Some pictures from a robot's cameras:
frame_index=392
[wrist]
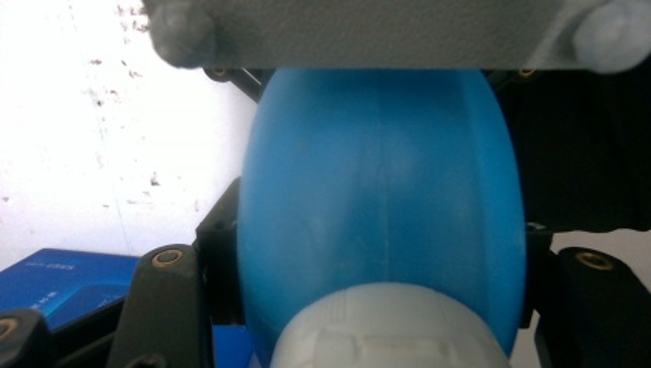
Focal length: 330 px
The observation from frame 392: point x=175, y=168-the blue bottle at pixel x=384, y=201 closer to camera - The blue bottle at pixel x=384, y=201.
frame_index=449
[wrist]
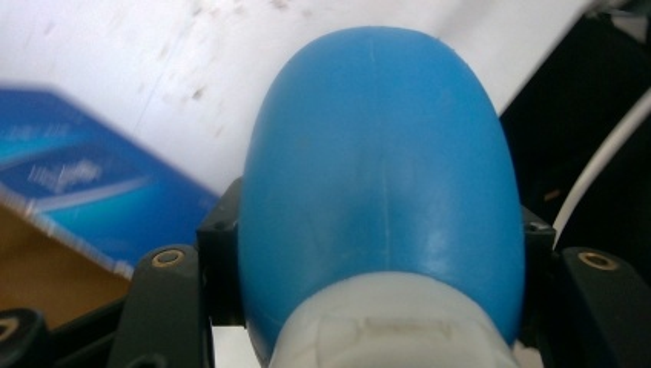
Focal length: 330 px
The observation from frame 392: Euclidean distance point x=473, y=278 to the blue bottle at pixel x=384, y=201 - 2.3 cm.
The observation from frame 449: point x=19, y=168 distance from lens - 21.5 cm.
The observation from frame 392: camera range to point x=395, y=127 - 6.4 cm.
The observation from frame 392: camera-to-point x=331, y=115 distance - 6.6 cm.
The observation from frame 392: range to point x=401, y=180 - 6.2 cm.
